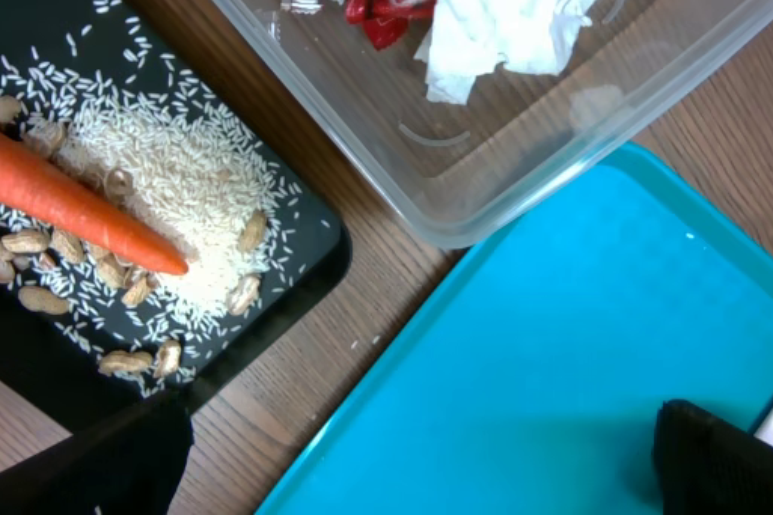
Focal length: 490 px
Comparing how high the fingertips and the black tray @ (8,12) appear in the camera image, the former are lower.
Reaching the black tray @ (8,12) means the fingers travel 20.3 cm left, 7.0 cm up and 19.1 cm forward.
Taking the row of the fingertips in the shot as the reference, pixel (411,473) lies below it.
